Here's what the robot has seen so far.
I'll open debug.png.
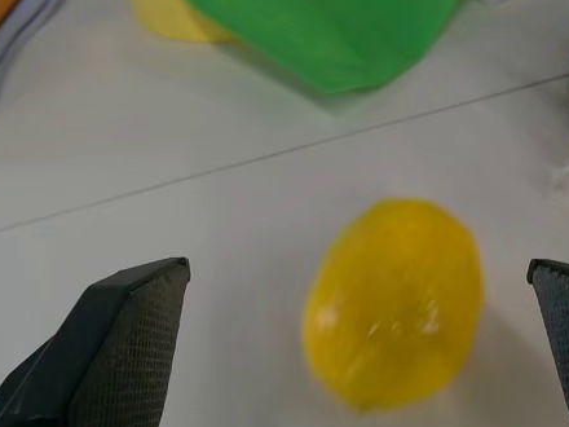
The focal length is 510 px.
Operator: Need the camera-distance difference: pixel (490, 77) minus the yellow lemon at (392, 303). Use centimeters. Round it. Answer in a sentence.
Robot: Pixel (490, 77) is farther by 13 cm.
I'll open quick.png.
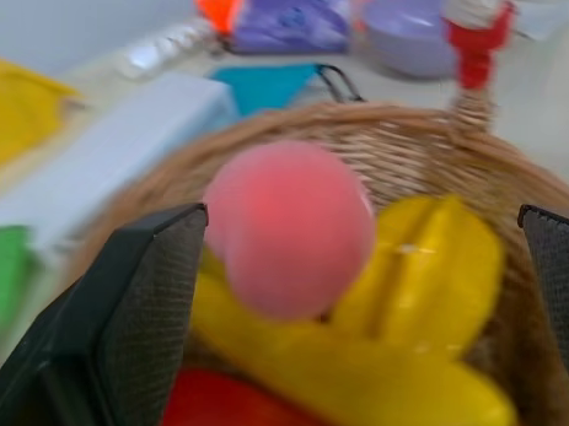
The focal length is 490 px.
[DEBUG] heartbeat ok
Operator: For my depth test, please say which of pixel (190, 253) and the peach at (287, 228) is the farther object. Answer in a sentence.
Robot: The peach at (287, 228) is further.
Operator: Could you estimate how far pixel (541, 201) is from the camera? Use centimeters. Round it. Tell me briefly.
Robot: Looks like 19 cm.
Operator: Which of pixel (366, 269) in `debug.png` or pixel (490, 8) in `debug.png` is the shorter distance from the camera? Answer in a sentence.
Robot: Pixel (366, 269) in `debug.png` is closer to the camera.
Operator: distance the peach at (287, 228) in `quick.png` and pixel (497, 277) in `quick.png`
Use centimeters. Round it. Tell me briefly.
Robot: About 10 cm apart.
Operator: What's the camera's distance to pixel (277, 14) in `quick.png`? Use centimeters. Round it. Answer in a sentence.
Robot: The depth is 49 cm.
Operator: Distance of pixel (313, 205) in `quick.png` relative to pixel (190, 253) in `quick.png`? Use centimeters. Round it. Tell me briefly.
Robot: ~8 cm
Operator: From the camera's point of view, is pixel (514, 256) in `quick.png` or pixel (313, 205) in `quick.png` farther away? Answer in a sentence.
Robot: My answer is pixel (514, 256) in `quick.png`.
